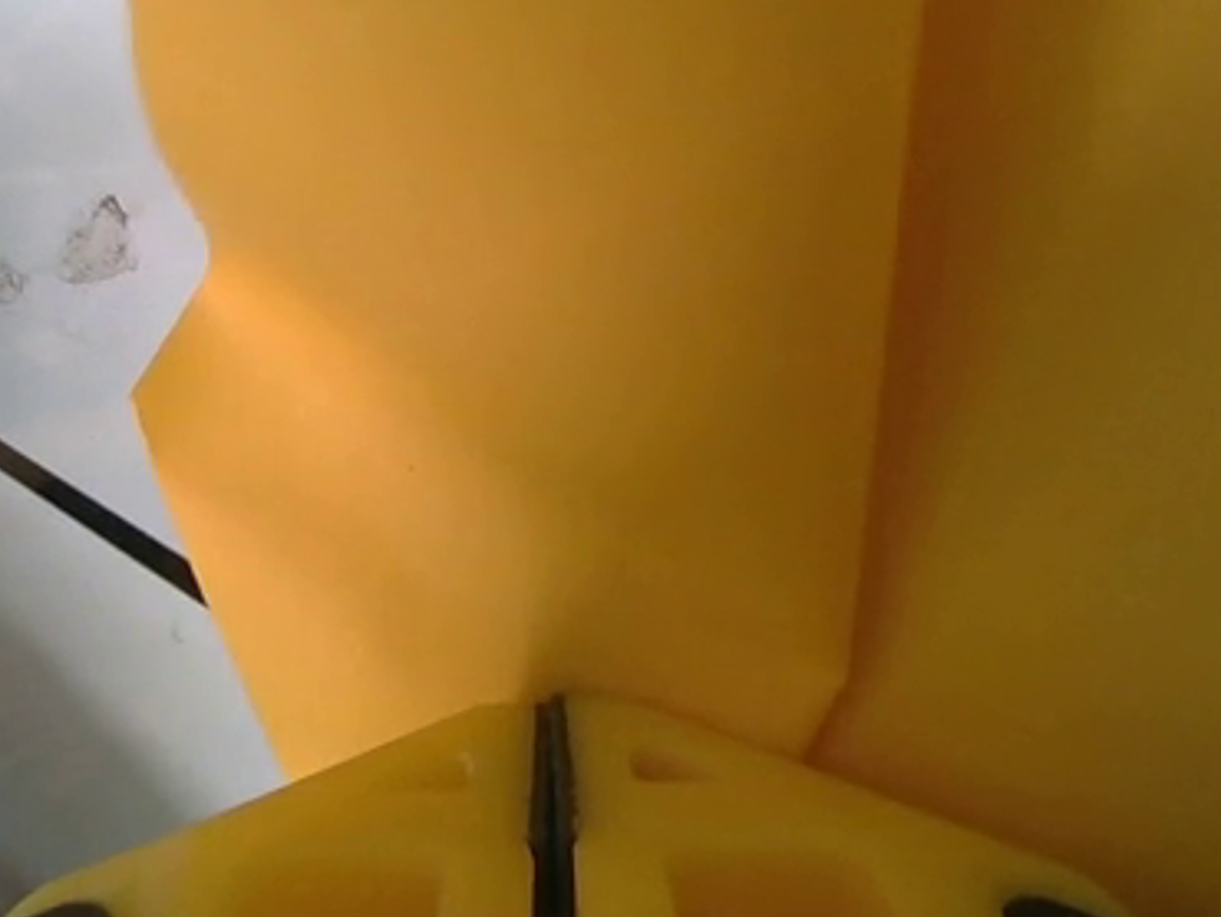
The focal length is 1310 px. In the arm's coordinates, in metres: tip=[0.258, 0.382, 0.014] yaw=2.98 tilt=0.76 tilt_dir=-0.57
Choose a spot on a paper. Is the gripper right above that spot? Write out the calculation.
Paper: at (793, 77)
Going straight down, the gripper lands at: (574, 756)
Gap right in the picture ~ 0.018 m
Gap up in the picture ~ 0.049 m
Picture right, in the arm's axes = (cos(yaw), sin(yaw)) = (cos(2.98), sin(2.98)) = (-0.987, 0.161)
Picture up, in the arm's axes = (-sin(yaw), cos(yaw)) = (-0.161, -0.987)
Move = gap right * picture right + gap up * picture up = 0.018 * (-0.987, 0.161) + 0.049 * (-0.161, -0.987) = (-0.026, -0.045) m
New position = tip + move = (0.258, 0.382) + (-0.026, -0.045) = (0.232, 0.337) m
Length of the move = sqrt((-0.026)**2 + (-0.045)**2) = 0.052 m
Lined up (within 0.02 m)? 0.052 >= 0.02, so no
